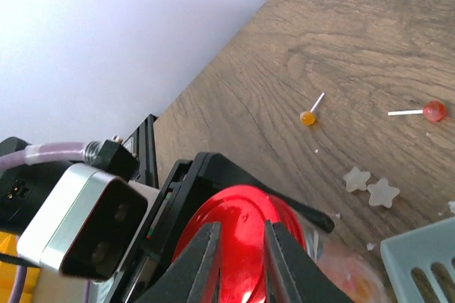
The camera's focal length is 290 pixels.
(1) In the camera's view, shifting the gripper which way, right or left, would widen the sideways gap to the red lollipop at pixel column 435, row 111?
Solution: left
(2) Drawing a vertical line through the red lollipop at pixel column 435, row 111, how many of the jar at pixel column 242, row 208 and the red lollipop at pixel column 435, row 111 lie strictly to its right in the picture: none or one?
Solution: none
